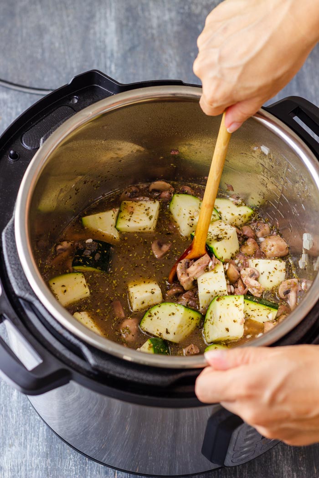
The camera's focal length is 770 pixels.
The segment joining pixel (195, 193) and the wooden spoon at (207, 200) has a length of 0.104 metres.
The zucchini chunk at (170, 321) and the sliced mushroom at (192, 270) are 0.050 metres apart.
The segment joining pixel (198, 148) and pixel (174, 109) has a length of 0.059 metres.
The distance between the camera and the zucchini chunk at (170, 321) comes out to 0.597 metres.
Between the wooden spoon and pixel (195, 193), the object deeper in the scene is pixel (195, 193).
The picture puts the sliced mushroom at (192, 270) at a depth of 0.623 metres.
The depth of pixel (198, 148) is 0.668 metres.
